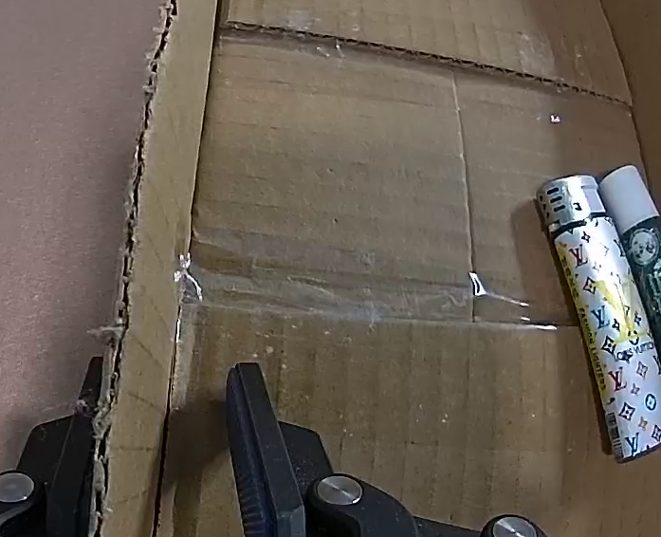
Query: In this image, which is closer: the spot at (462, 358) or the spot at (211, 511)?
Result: spot at (211, 511)
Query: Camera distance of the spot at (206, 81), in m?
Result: 0.152
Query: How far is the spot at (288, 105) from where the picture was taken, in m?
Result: 0.164
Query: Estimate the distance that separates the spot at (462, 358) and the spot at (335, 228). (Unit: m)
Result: 0.049
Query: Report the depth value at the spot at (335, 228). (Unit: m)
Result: 0.155
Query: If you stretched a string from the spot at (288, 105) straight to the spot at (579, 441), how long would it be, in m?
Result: 0.128
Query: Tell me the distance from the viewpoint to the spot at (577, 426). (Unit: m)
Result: 0.153
